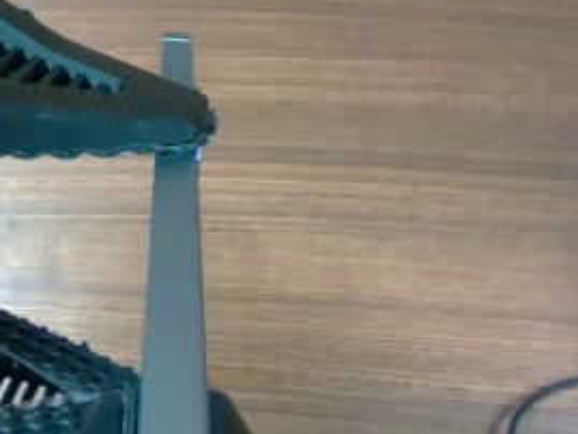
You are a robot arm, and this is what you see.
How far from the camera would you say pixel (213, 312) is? 0.453m.
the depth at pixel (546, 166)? 0.520m.
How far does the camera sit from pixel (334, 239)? 0.481m.
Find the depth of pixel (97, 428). 0.078m.
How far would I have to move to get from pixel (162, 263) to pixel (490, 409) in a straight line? 0.392m.
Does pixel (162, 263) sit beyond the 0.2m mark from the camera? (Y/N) N.
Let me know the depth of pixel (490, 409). 0.446m.
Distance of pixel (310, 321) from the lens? 0.456m.
